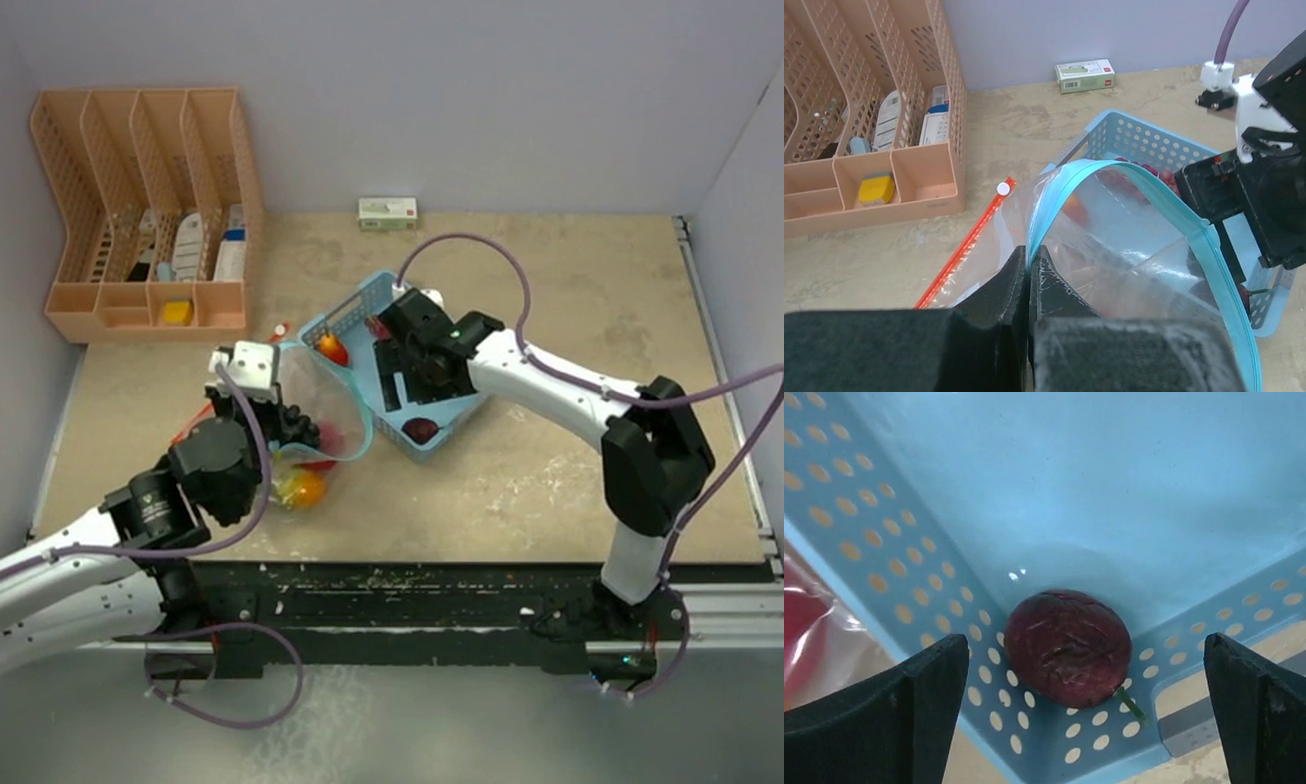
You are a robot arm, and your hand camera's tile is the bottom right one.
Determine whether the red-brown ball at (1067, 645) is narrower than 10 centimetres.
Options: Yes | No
Yes
